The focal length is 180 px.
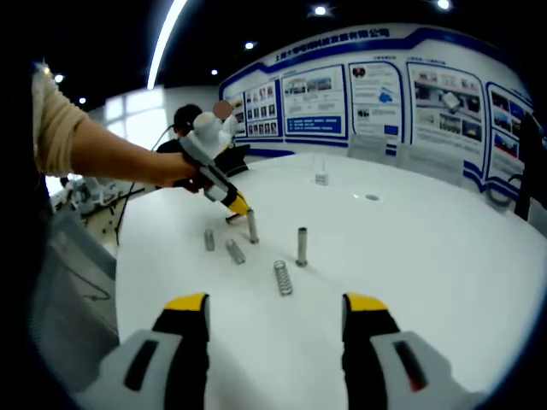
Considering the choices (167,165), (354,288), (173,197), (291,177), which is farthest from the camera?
(291,177)

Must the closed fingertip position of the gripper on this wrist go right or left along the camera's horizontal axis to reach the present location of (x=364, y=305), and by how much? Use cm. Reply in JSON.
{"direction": "right", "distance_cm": 4.8}

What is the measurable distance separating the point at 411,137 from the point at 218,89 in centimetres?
481.4

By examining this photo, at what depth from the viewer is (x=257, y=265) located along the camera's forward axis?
24.8 cm

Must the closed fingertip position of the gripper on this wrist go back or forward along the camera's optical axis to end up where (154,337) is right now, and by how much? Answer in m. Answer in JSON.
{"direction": "back", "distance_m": 0.078}

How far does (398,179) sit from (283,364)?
29.11 inches

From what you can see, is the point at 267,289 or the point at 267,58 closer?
the point at 267,289

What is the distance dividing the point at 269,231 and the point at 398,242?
23.9 cm

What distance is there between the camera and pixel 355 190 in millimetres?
502

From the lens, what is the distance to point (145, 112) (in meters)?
3.003

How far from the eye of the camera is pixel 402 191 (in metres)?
0.479

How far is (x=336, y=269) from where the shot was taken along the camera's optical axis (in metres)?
0.228

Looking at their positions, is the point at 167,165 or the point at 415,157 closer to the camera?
the point at 167,165

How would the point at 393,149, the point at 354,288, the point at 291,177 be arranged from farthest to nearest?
the point at 393,149
the point at 291,177
the point at 354,288

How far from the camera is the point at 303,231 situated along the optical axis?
0.218 m

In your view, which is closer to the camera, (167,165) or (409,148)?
(167,165)

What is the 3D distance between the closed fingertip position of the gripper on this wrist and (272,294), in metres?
0.084

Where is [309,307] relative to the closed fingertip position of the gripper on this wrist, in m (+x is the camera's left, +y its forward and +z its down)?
(-0.033, 0.052, 0.046)

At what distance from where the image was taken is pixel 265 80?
270.5 cm

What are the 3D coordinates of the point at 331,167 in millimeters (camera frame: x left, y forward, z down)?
(-249, 773, -196)

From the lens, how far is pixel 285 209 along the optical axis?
40.7cm

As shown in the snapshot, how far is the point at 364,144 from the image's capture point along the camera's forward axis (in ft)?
5.682

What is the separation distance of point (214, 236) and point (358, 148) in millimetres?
1964

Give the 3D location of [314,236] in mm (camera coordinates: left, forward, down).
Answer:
(-66, 306, 44)

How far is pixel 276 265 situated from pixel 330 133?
7.930ft

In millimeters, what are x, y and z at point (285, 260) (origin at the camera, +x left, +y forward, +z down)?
(-13, 256, 72)

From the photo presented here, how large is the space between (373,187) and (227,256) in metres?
0.489
